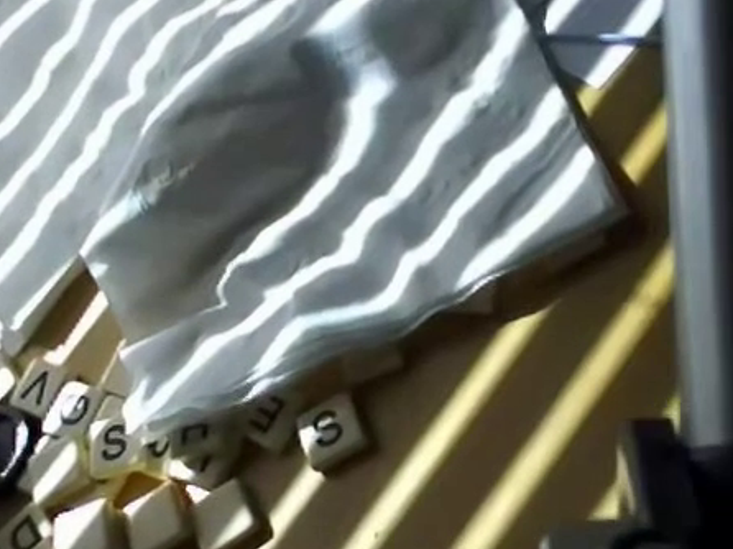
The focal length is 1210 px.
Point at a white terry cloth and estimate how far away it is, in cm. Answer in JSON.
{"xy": [365, 171], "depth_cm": 38.1}
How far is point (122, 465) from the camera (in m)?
0.367
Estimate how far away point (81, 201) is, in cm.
42.3
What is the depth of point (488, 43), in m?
0.385
